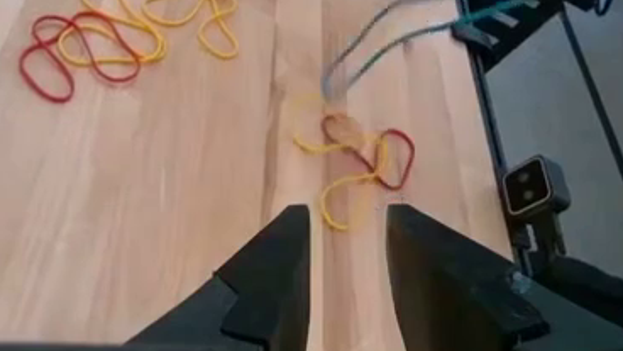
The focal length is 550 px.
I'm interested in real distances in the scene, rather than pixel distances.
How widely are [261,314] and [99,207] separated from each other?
285 millimetres

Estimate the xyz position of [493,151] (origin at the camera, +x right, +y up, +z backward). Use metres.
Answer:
(0.177, 0.024, -0.539)

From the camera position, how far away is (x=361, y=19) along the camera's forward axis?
546mm

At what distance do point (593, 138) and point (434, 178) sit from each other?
225.7 centimetres

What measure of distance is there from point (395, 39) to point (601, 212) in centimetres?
193.2

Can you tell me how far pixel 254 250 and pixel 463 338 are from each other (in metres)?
0.032

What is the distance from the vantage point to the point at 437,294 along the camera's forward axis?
0.261 ft

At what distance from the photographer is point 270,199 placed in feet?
1.262

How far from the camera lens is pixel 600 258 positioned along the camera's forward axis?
2.001 meters

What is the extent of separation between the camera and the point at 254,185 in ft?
1.260

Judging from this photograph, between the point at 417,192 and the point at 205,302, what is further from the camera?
the point at 417,192

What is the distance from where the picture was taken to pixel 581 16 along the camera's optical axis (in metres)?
3.059

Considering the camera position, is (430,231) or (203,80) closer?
(430,231)

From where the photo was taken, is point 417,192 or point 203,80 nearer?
point 203,80

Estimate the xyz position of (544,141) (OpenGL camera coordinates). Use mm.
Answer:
(933, 138, -2219)

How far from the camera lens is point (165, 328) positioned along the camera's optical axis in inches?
2.42

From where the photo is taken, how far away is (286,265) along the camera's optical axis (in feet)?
0.254
